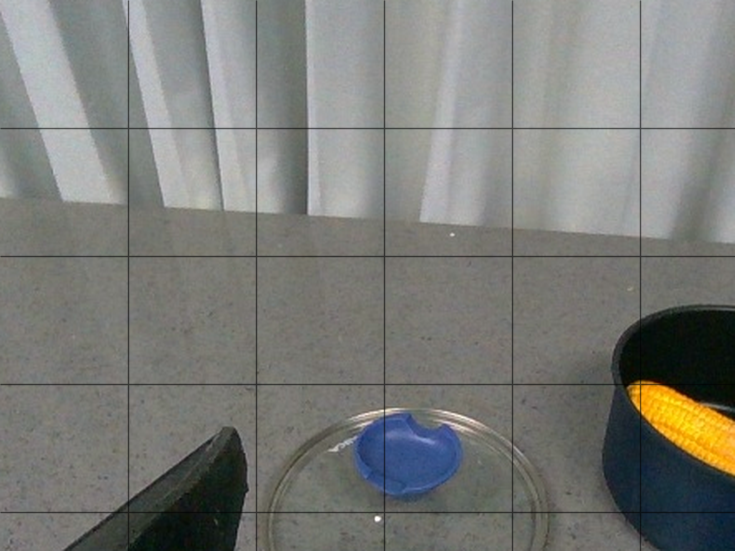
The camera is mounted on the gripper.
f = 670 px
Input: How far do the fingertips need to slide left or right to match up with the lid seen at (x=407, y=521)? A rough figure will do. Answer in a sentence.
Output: The left-right offset of the lid seen at (x=407, y=521) with respect to the end effector is 1 inch to the left.
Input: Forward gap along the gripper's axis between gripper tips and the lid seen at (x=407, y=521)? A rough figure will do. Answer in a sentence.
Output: To be level with the lid seen at (x=407, y=521), the gripper must still advance 8 inches.
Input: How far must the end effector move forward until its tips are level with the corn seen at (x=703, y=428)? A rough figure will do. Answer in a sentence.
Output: Along the gripper's pointing direction, the corn seen at (x=703, y=428) lies ahead of the fingertips by 9 inches.
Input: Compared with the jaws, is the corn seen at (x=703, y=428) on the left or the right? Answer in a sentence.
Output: With the gripper as reference, the corn seen at (x=703, y=428) sits to the right.
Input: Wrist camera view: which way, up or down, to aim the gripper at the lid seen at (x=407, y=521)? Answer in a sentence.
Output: In the camera picture, the jaws need to travel toward the lid seen at (x=407, y=521) by going down.
